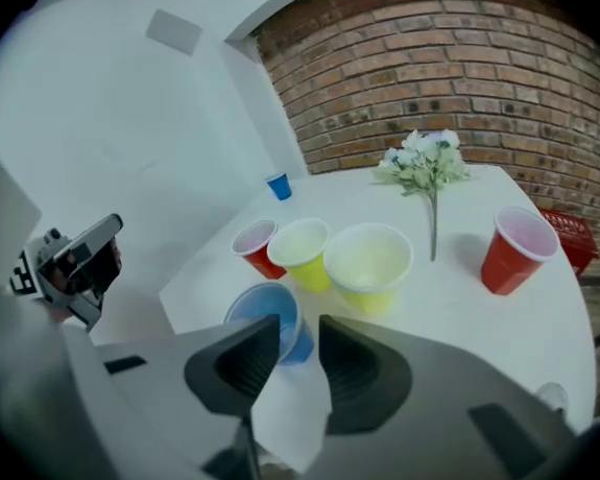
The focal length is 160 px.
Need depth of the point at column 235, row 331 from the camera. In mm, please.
75 millimeters.
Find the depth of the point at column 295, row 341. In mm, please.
98 millimeters.
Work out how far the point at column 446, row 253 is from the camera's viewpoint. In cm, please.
16.2 centimeters.
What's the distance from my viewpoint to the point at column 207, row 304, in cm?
25.6 centimeters.
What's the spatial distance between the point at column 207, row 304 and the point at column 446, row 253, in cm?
38.8 centimeters.
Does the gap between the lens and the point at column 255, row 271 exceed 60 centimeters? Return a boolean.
False
